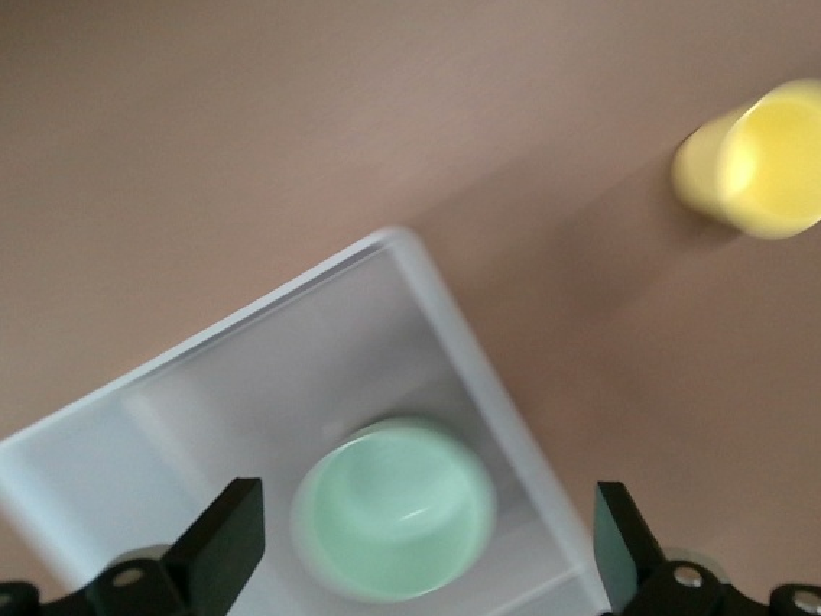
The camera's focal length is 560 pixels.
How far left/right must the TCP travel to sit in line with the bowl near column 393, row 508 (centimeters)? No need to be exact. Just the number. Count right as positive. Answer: -4
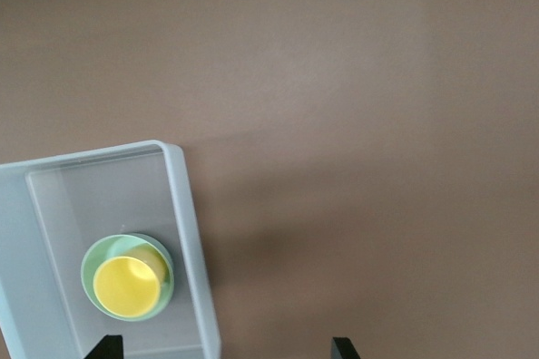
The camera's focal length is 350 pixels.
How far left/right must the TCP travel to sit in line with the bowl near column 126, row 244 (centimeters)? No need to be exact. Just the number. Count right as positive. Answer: -16
